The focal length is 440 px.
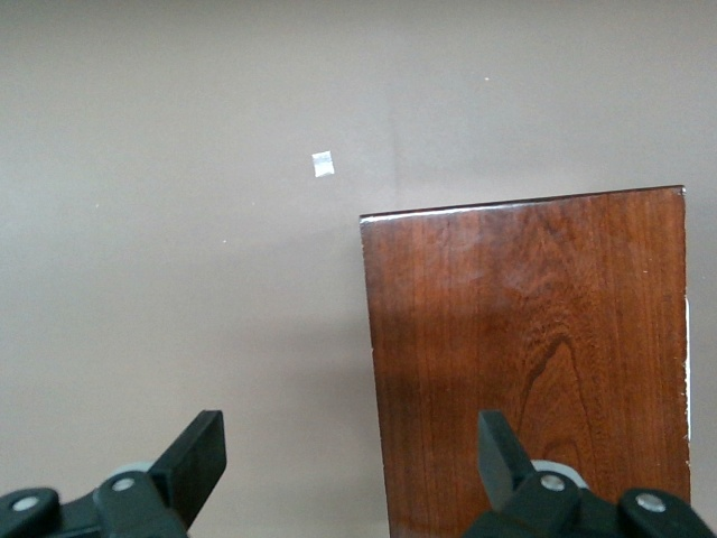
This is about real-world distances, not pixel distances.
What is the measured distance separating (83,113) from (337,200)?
360 millimetres

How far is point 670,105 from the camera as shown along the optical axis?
52.1 centimetres

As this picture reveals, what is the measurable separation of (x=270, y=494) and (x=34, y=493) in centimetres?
58.3

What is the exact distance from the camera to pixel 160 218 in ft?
1.912

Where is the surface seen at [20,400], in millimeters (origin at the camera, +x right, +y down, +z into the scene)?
(-499, 185, 629)

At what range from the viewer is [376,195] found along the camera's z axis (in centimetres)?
55.9

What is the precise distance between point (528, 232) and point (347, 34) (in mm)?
361

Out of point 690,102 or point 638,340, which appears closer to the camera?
point 638,340

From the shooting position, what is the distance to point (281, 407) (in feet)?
1.971

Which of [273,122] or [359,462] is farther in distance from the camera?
[359,462]

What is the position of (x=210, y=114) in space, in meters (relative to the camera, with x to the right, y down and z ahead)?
(-0.198, -0.207, 0.562)

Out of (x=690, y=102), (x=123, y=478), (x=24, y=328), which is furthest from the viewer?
(x=24, y=328)

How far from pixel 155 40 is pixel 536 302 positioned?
1.839 ft

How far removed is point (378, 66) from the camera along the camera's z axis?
0.541m

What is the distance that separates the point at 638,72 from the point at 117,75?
0.657m

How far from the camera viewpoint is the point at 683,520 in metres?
0.091

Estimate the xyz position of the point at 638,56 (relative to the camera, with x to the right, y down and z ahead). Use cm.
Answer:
(33.2, -26.1, 51.8)

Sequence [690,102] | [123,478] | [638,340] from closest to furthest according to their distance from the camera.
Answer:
[123,478] < [638,340] < [690,102]

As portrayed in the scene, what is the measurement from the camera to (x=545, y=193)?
1.783 feet

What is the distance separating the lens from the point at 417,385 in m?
0.366

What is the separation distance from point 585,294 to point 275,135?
41.0 centimetres

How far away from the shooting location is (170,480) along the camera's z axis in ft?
0.382

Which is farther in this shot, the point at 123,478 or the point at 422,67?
the point at 422,67
